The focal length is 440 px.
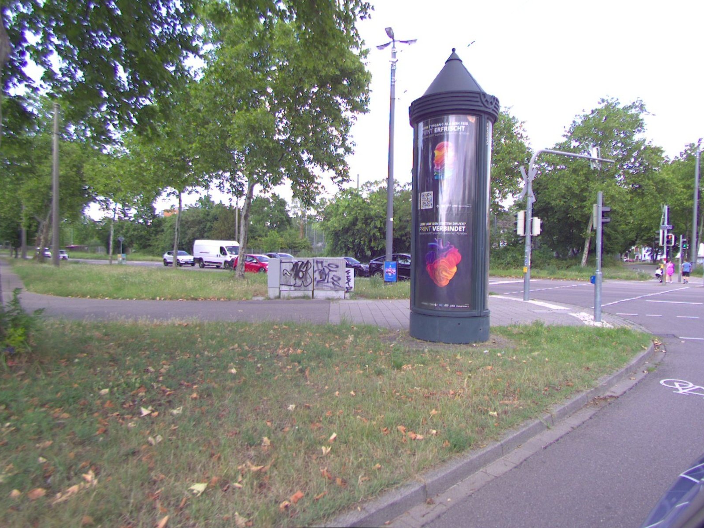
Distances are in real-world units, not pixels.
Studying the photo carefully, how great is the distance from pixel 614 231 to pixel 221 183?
4558 cm

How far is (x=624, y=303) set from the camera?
48.7 feet

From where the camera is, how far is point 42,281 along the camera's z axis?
18.8 meters

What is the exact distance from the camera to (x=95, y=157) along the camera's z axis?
1429 inches

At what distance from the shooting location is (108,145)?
10.1 m

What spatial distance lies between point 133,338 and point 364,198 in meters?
42.5

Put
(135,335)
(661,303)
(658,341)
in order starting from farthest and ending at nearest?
(661,303)
(658,341)
(135,335)

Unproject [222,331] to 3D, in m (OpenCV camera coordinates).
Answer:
(-2.46, 1.22, 8.24)

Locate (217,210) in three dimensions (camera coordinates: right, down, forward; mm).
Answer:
(-23447, -8914, 75476)

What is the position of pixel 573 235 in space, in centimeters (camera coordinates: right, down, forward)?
(2456, -303, 4900)

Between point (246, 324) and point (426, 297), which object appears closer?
point (426, 297)

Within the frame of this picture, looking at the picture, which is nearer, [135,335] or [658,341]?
[135,335]

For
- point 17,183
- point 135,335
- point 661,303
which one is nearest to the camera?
point 135,335

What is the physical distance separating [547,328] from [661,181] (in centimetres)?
3619

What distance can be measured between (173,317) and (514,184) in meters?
32.5

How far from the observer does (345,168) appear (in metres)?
19.4

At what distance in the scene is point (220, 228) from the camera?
71.2 metres

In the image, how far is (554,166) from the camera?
142 feet

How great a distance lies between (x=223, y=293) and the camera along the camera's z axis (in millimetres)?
15167

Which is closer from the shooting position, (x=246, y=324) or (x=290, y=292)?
(x=246, y=324)

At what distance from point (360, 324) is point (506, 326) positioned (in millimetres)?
3224

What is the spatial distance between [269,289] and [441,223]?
8.52 m

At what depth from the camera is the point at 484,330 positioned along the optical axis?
8.08 m
